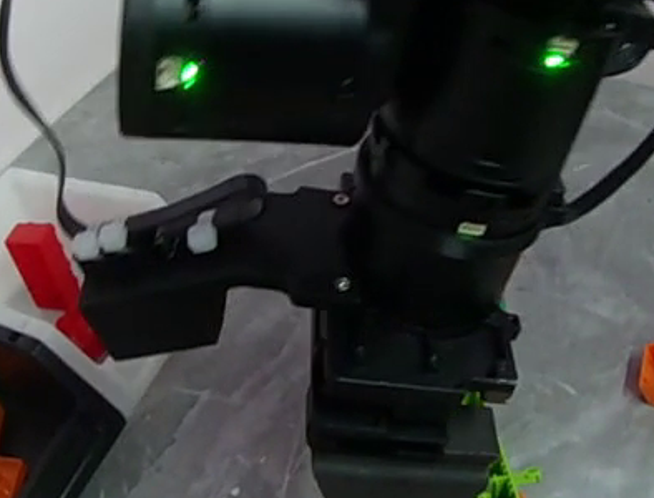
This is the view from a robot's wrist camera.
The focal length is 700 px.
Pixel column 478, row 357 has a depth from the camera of twenty-one centimetres.
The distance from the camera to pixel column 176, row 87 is fourteen centimetres.
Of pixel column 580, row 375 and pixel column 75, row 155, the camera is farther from pixel column 75, row 155.
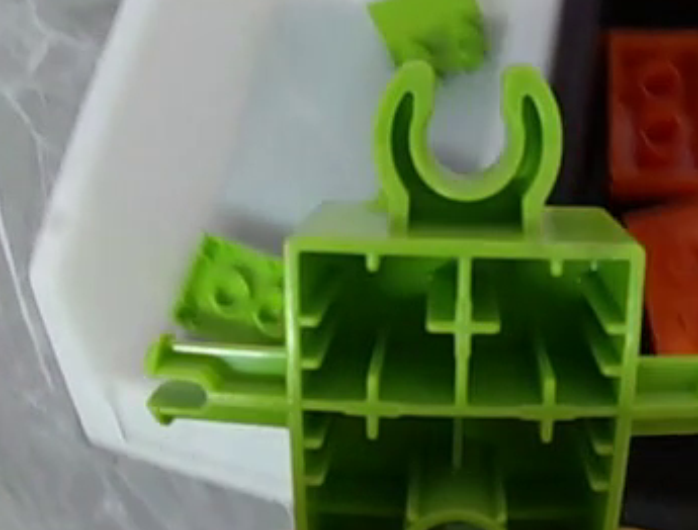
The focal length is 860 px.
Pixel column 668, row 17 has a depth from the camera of twenty-five centimetres.
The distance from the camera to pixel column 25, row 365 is thirty centimetres.
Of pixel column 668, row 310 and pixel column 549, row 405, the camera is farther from pixel column 668, row 310.
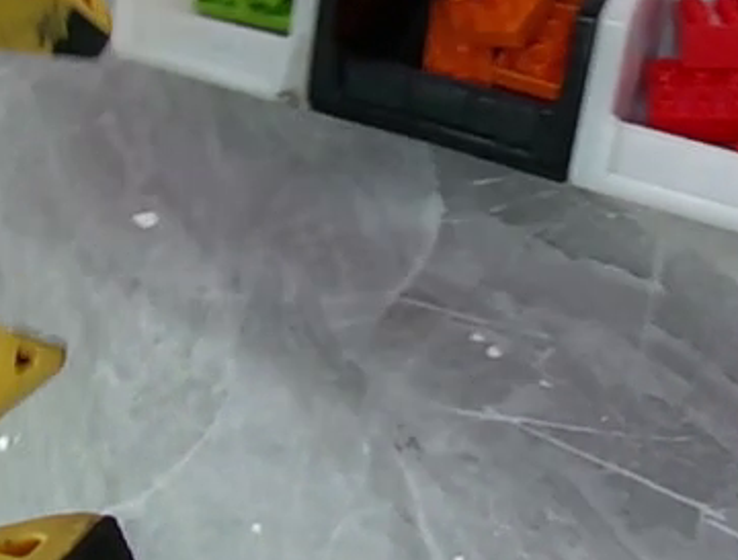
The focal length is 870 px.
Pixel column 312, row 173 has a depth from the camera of thirty-nine centimetres.
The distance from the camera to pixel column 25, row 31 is twenty-three centimetres.
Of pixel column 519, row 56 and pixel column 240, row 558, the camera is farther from pixel column 519, row 56.
